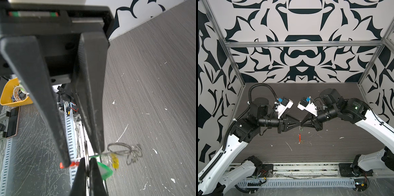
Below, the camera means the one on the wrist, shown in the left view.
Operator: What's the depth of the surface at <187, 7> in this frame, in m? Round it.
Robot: 0.53
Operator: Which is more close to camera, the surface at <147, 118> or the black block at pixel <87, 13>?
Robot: black block at pixel <87, 13>
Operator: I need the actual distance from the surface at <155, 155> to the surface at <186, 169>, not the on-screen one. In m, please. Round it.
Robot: 0.08
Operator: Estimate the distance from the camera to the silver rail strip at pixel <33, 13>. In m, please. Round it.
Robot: 0.07
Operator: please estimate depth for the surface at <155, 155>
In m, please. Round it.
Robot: 0.37
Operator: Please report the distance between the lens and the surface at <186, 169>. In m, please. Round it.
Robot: 0.34
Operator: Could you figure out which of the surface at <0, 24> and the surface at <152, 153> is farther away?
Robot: surface at <152, 153>
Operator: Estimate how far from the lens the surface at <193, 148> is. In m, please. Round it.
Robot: 0.35
